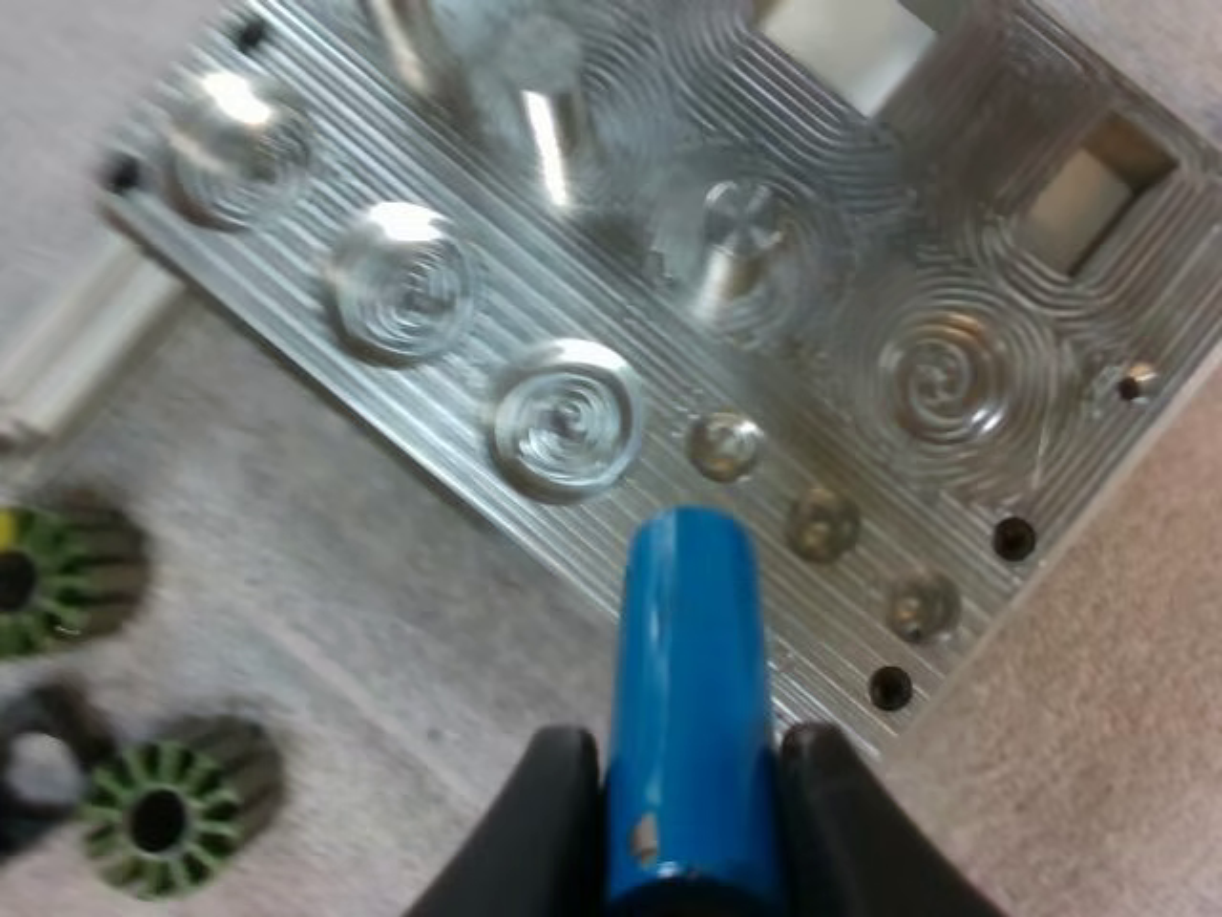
Weighing the blue cylinder against the round pockets for camera distance, the nearer is the blue cylinder.
The real-world width of the round pockets is close to 35 millimetres.
